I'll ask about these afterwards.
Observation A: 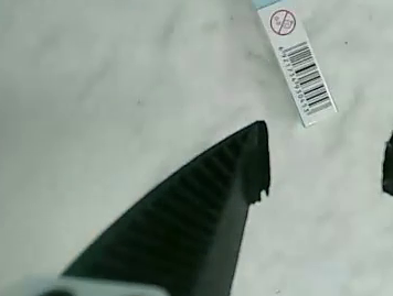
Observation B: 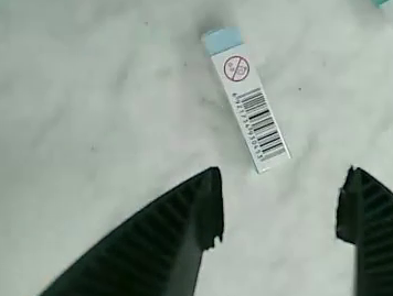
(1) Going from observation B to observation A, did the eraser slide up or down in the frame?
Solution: Up.
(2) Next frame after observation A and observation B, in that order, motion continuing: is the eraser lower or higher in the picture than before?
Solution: Lower.
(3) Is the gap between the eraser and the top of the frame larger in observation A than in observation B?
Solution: No.
